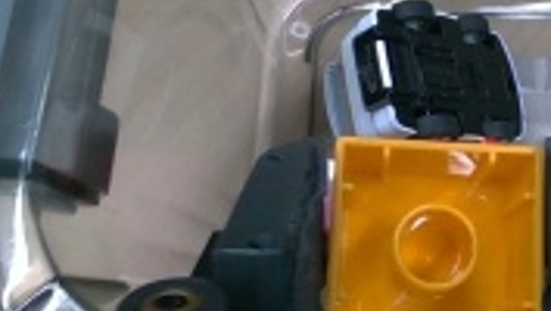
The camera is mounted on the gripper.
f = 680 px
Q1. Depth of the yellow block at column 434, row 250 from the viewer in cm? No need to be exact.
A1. Close to 10 cm.

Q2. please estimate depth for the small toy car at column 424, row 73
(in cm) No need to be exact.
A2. 19 cm, roughly.

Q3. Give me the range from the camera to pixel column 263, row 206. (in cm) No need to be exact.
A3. Its depth is about 9 cm.

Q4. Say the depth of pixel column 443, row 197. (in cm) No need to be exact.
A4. Maybe 10 cm.

